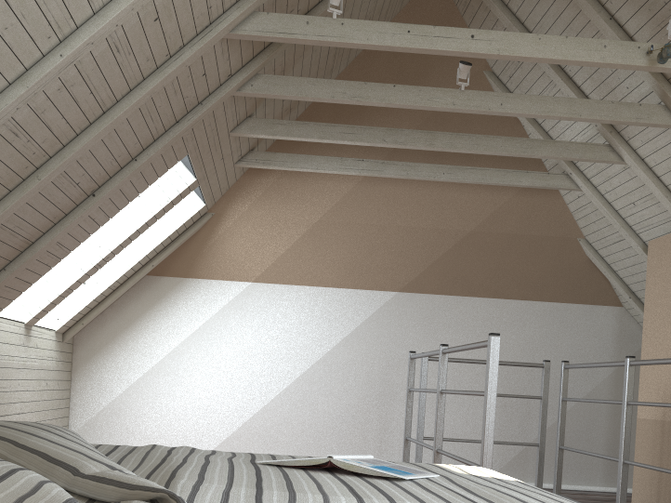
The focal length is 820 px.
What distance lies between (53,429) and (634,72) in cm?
333

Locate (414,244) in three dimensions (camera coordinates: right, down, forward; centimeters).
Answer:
(52, -4, 553)

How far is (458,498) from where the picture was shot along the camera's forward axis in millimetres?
1167

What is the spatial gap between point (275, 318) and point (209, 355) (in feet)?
1.70

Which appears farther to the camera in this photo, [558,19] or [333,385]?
[333,385]

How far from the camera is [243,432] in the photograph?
546 centimetres

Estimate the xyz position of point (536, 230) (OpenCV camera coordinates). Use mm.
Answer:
(1316, -129, 5516)

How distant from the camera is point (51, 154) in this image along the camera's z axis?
2.92m

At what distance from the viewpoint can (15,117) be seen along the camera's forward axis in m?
2.53

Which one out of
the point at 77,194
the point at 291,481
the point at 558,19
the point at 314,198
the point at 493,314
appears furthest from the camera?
the point at 493,314

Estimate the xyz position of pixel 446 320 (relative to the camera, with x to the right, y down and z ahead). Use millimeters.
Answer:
(769, 476, 5695)

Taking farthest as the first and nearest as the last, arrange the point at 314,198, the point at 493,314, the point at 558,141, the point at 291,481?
1. the point at 493,314
2. the point at 314,198
3. the point at 558,141
4. the point at 291,481

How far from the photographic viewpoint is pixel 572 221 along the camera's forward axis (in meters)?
5.50

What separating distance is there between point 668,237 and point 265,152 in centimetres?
229

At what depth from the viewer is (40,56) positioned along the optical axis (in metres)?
2.36

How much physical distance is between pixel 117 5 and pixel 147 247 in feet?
9.32

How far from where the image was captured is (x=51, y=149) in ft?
9.47

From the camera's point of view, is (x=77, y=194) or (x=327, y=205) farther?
(x=327, y=205)

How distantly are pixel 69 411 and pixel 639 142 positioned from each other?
384cm

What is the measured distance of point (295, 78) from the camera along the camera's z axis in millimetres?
3755

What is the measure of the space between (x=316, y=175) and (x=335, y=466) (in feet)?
13.1

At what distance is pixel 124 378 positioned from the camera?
5.46 metres

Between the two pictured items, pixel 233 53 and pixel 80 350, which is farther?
pixel 80 350
